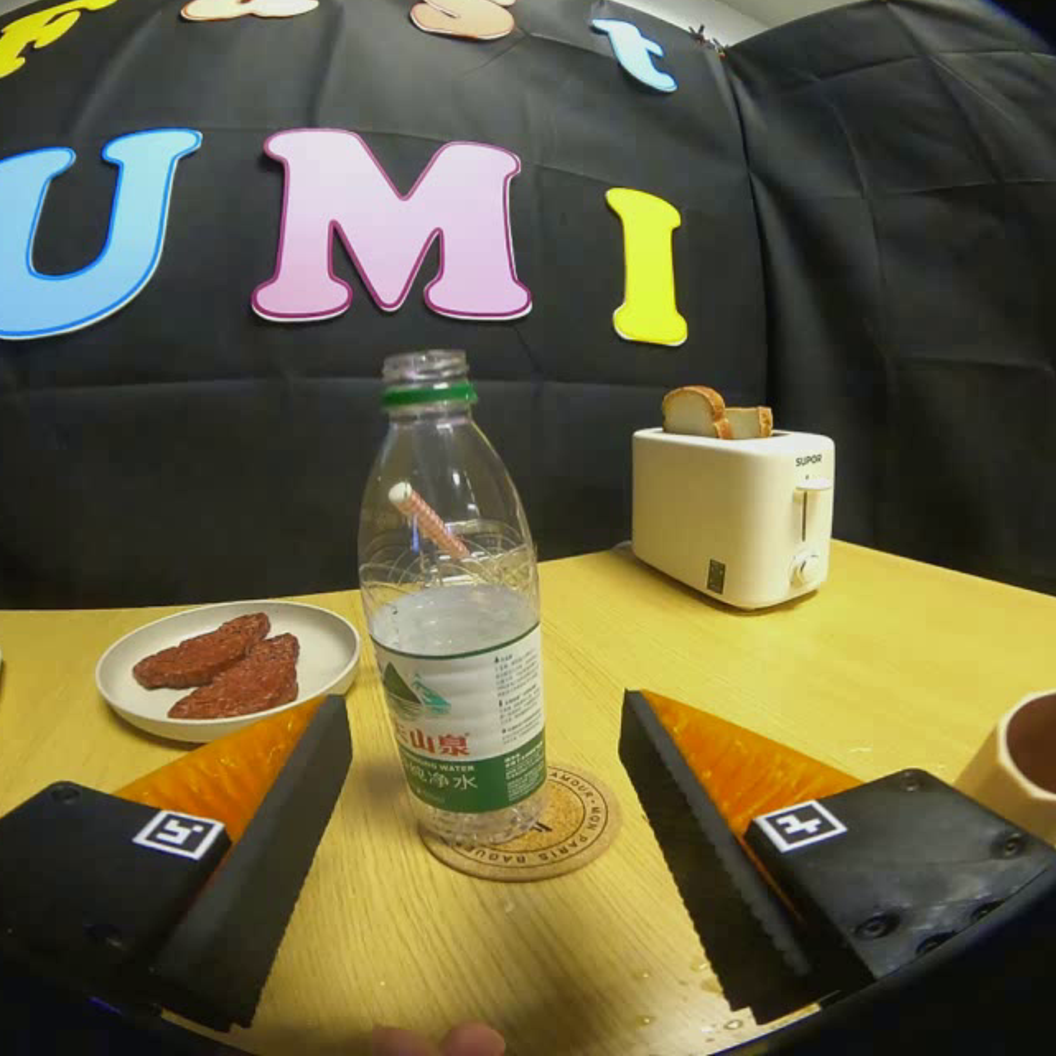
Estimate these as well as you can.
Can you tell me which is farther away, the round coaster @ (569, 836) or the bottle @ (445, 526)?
the round coaster

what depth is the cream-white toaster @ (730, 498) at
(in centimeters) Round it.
~42 centimeters

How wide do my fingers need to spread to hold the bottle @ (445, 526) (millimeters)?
~58 millimeters

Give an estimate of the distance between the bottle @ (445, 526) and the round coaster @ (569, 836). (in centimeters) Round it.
~18 centimeters

